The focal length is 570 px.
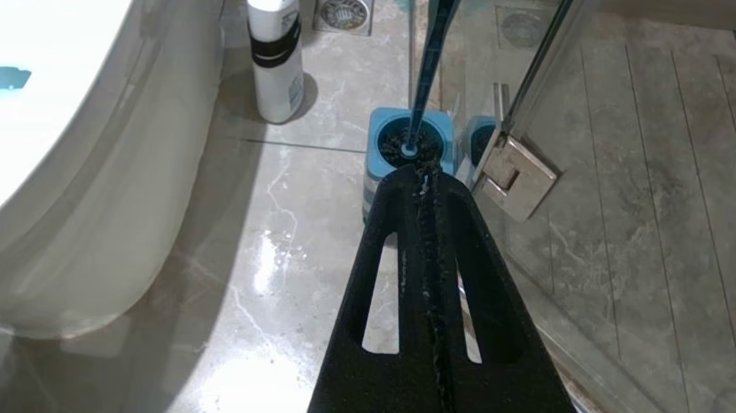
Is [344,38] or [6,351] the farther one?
[344,38]

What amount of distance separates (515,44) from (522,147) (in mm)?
87

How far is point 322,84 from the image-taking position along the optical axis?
927 mm

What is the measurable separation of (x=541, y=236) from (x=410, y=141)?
0.203 metres

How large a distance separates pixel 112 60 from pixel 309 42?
55.7 centimetres

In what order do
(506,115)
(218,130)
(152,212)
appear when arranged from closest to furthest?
(506,115) < (152,212) < (218,130)

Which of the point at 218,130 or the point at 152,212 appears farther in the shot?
the point at 218,130

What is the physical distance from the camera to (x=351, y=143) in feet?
2.922

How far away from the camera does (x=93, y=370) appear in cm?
70.0

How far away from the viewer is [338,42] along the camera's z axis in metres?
0.969

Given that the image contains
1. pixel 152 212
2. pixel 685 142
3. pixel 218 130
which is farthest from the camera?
pixel 218 130

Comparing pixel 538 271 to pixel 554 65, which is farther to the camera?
pixel 538 271

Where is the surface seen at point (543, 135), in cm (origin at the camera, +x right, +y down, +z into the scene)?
(14.4, -5.8, 47.1)

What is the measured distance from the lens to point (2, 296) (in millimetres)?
447

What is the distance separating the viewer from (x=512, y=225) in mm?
578

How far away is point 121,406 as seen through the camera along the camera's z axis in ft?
2.247

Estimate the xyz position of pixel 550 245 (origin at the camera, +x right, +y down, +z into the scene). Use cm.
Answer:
(17.8, 3.8, 55.6)

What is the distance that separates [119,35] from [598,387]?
625 mm

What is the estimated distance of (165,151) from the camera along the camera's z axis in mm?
699

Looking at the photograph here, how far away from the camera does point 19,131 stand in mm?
388

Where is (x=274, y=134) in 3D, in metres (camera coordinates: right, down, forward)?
(-0.143, -0.109, 0.872)

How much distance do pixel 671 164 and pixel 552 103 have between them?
9.7 cm

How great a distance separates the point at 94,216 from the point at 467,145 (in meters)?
0.383
